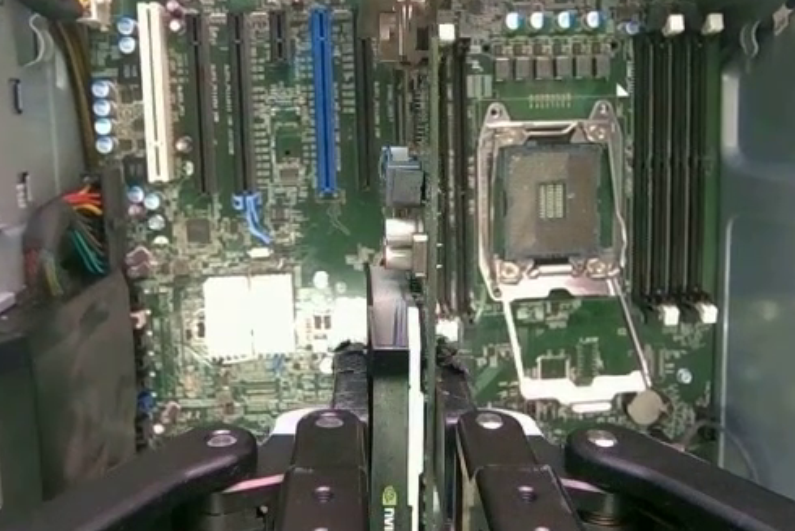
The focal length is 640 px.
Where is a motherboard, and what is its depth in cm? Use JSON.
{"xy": [263, 127], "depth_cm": 32.3}
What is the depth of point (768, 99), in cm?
30.1
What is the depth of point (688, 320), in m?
0.325
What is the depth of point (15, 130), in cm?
25.8
